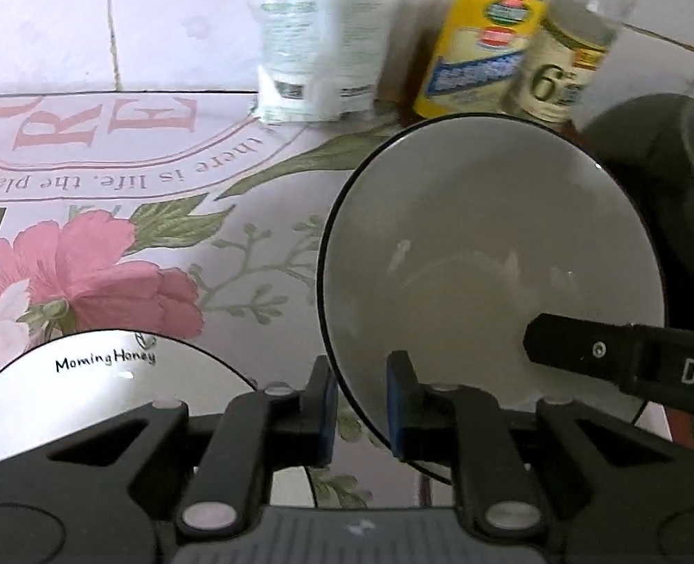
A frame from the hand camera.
Estimate how far from the lens pixel x=91, y=111 is. -> 385 millimeters
distance camera pixel x=97, y=29 -> 347 millimeters
Tell me how far into the scene pixel x=157, y=391 sits, measured from the camera. -> 264 millimeters
Pixel x=125, y=53 — depth? -> 374 millimeters
Report the depth value at pixel x=135, y=12. -> 341 millimeters
For the log: distance between pixel x=91, y=111 and pixel x=157, y=391? -> 264 millimeters
What's the distance to pixel x=517, y=376 from the camera position? -> 173 millimeters
